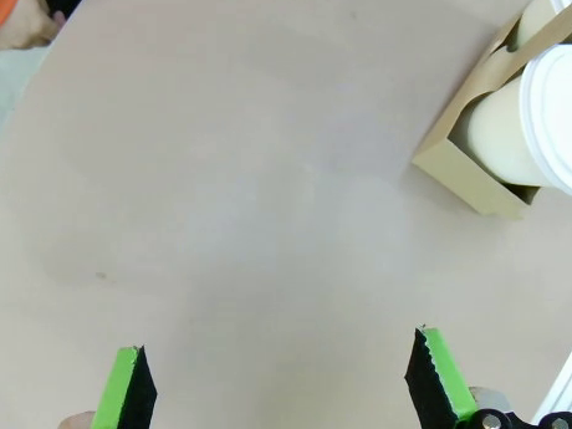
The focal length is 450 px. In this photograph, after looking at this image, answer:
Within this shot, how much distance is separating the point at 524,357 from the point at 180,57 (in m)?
0.43

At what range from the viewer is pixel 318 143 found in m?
0.39

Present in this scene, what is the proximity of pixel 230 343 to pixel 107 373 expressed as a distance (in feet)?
0.40

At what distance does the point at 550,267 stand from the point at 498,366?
107 millimetres

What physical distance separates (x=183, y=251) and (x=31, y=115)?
8.27 inches

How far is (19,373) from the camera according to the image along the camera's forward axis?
377 millimetres

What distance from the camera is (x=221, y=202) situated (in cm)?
38.8

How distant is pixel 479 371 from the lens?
38.0cm

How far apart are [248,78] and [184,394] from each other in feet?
0.95

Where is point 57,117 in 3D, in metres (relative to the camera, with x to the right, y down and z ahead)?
(-0.219, -0.097, 0.392)

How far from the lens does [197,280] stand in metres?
0.38

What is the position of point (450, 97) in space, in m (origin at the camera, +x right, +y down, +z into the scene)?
(0.154, -0.109, 0.393)

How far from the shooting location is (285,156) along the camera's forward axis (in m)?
0.39

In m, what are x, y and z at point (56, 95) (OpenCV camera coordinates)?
(-0.222, -0.120, 0.393)

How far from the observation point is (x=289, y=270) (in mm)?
385

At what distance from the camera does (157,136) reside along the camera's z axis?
39.1cm

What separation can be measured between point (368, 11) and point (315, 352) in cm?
31.8

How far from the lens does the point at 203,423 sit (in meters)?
0.38
